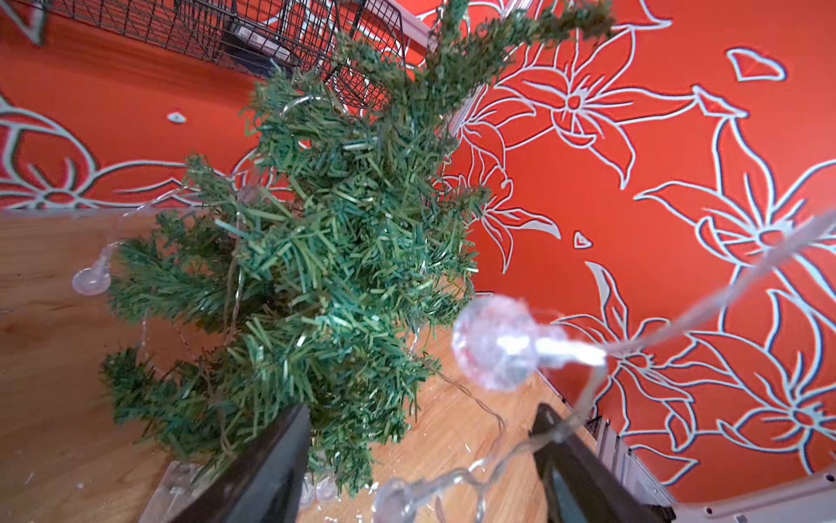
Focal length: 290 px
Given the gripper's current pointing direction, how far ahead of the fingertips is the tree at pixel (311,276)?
1.9 inches
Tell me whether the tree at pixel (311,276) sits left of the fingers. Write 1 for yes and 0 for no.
1
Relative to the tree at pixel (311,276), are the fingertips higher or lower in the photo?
lower
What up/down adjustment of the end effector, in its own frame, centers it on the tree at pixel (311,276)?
up: 0.8 inches
